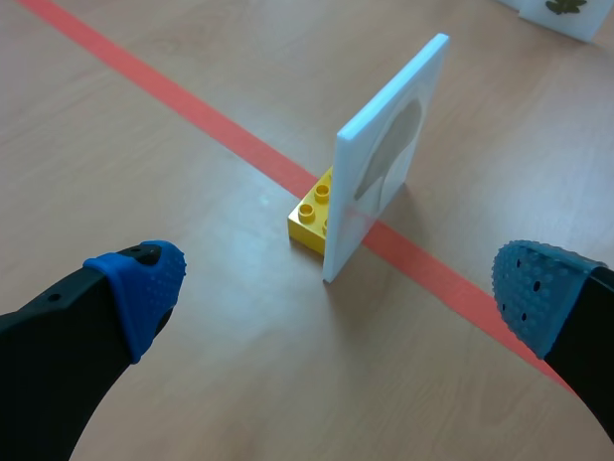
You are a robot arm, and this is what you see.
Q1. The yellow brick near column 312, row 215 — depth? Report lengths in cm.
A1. 20.4 cm.

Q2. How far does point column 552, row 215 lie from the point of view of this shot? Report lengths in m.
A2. 0.231 m.

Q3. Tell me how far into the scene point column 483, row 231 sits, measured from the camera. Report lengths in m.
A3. 0.224 m.

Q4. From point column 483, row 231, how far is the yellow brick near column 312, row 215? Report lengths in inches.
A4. 4.0 in.

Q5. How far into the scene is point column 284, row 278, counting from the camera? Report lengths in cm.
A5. 21.0 cm.

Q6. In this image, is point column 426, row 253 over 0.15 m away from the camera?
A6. Yes.

